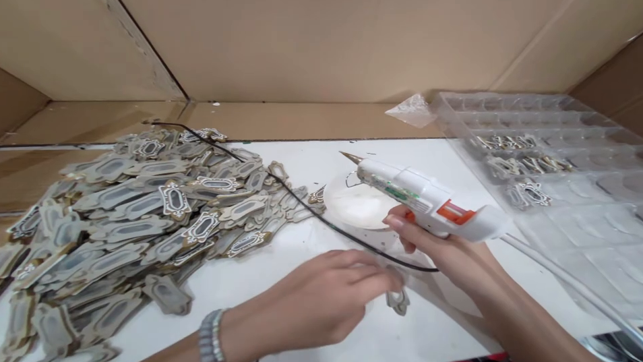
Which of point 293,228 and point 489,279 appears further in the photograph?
point 293,228

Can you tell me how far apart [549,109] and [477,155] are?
0.320 metres

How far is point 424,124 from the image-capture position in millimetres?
446

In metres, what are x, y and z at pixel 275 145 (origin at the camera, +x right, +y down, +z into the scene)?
(-0.080, -0.085, 0.404)

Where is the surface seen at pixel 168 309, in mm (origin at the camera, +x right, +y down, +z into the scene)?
(-147, 167, 220)

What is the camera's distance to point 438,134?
1.390 ft

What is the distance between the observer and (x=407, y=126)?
1.458ft

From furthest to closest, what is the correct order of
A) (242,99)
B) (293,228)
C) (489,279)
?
(242,99) > (293,228) > (489,279)

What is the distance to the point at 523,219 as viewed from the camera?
0.280m

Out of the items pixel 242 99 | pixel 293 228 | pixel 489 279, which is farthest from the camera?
pixel 242 99

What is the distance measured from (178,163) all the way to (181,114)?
0.262 m

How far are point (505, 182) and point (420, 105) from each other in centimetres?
29.7

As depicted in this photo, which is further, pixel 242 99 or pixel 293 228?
pixel 242 99

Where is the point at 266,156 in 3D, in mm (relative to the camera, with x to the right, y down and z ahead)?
(-91, -55, 379)

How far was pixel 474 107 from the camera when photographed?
0.462 meters

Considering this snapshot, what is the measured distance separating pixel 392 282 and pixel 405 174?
0.123 metres

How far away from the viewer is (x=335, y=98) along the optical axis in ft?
1.620

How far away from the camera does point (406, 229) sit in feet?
0.536

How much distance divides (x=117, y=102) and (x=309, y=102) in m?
0.376

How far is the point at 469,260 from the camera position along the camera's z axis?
0.143 meters

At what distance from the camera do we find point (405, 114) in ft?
1.549

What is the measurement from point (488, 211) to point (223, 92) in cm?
56.2
